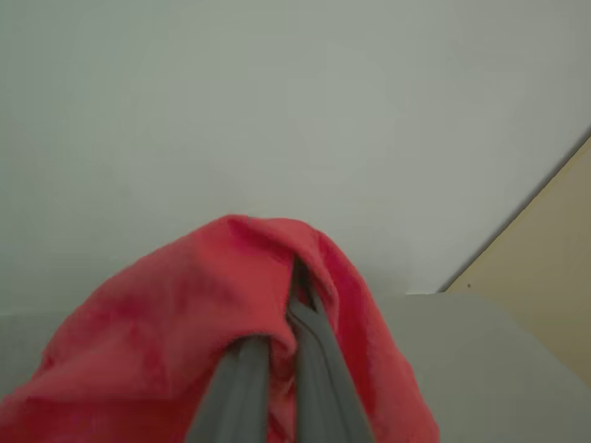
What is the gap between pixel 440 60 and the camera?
1.439ft

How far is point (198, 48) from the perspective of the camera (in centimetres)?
34.0

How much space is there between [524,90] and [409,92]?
0.237 m

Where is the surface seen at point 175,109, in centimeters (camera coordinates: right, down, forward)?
(-14.6, -13.6, 37.1)

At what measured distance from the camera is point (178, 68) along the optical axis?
34.8 centimetres

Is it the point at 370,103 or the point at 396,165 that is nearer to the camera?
the point at 370,103

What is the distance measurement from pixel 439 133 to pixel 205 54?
1.250 ft

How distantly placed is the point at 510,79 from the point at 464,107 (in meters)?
0.086

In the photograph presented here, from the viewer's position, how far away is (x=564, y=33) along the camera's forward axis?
1.556 ft

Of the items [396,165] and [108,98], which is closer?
[108,98]

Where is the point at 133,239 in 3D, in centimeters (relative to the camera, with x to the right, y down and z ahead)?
(-23.9, 2.6, 43.7)

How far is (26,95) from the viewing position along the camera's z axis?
312mm

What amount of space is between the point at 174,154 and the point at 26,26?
0.183 metres

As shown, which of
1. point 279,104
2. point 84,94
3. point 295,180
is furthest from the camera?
point 295,180

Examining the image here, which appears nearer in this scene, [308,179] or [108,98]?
[108,98]

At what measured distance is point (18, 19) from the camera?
27.7 cm

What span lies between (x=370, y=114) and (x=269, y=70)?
0.162 meters

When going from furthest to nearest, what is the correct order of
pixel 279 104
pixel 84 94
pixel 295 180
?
1. pixel 295 180
2. pixel 279 104
3. pixel 84 94

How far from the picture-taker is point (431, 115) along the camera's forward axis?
1.605 feet

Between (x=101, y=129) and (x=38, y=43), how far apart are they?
0.096 metres

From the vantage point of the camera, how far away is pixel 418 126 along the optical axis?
19.35 inches

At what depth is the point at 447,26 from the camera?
0.410 meters

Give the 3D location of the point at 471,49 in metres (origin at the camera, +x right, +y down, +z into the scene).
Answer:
(0.249, -0.243, 0.443)
